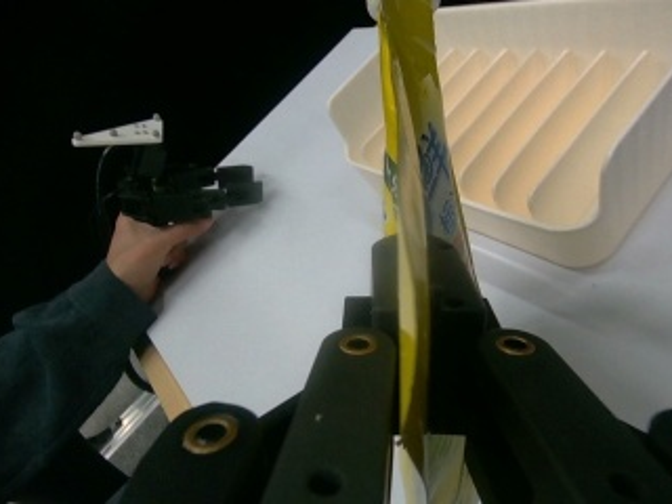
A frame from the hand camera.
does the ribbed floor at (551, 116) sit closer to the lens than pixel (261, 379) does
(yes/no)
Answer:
yes
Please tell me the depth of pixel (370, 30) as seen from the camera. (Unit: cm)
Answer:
66.2 centimeters
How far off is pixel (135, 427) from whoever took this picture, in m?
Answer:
1.281 meters
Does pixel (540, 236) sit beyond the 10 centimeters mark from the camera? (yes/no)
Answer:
yes
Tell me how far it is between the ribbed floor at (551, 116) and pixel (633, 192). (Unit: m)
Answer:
0.067 meters
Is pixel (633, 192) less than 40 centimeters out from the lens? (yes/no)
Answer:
yes
